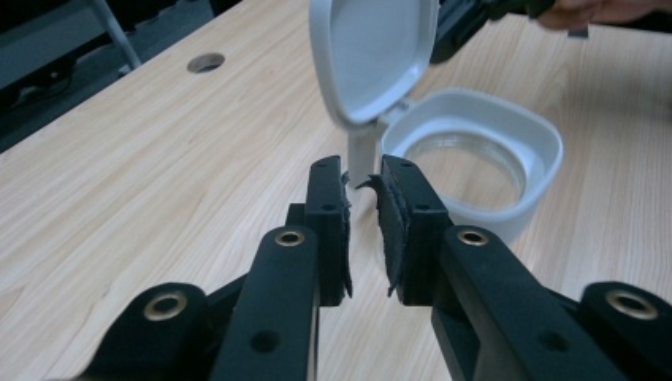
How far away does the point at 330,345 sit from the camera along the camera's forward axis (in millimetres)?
207

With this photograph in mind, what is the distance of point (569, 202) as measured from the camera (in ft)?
0.842

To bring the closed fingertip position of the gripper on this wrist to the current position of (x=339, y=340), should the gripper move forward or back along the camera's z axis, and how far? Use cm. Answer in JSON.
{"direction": "forward", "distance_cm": 9.6}

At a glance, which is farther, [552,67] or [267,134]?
[552,67]

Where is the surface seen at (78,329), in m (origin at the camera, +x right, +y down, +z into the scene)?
(-0.171, 0.093, 0.227)

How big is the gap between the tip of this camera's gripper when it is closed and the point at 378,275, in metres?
0.134

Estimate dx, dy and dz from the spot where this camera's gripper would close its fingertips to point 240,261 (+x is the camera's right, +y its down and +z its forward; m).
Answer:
(-0.079, 0.045, 0.138)

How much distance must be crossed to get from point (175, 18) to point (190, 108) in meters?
2.007

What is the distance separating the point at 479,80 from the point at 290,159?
22.2 centimetres

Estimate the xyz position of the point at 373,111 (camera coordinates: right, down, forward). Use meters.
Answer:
(0.021, -0.041, 0.183)

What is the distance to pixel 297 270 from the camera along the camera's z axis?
0.065 meters

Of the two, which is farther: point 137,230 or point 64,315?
point 137,230

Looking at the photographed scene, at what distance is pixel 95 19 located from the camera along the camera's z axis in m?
1.433

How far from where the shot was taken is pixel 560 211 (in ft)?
0.828

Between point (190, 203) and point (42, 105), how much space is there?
1.815 meters

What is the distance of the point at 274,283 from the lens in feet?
0.203

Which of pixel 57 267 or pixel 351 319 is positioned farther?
pixel 57 267

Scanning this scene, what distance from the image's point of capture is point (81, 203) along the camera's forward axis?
30.2 cm

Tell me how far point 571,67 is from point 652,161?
141mm

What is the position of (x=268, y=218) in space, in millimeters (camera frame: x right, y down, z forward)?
(-52, 23, 272)

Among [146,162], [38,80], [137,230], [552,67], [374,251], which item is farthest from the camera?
[38,80]

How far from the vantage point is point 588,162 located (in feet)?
0.915

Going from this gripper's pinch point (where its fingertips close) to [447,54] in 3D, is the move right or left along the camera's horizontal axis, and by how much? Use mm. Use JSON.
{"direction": "right", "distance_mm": 61}

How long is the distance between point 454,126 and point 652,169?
0.198 m

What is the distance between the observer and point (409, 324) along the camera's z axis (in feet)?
0.695

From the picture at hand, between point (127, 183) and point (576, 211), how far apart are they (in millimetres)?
374

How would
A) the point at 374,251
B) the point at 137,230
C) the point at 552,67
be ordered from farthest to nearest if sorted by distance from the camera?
the point at 552,67
the point at 137,230
the point at 374,251
